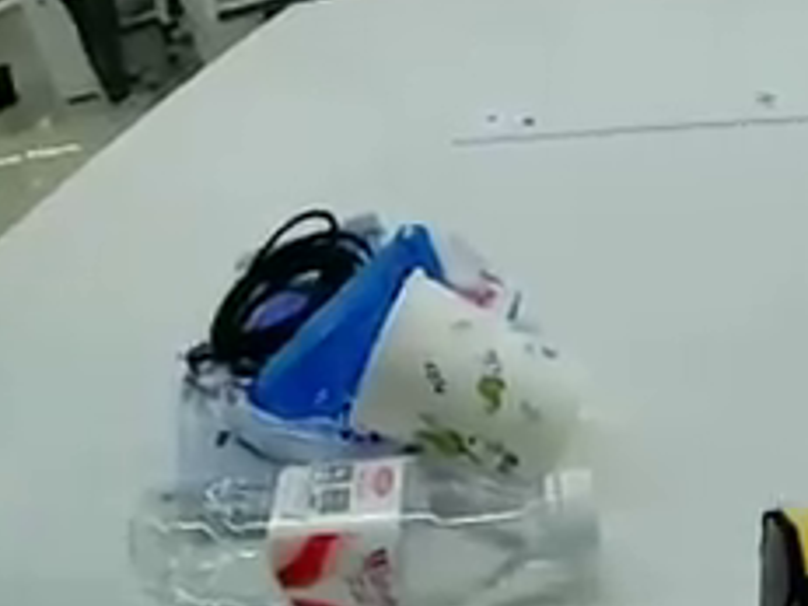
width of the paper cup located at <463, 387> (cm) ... 5.7
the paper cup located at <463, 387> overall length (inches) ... 3.3
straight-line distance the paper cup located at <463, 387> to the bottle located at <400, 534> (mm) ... 61
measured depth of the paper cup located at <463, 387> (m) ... 0.268
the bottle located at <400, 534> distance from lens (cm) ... 23.4
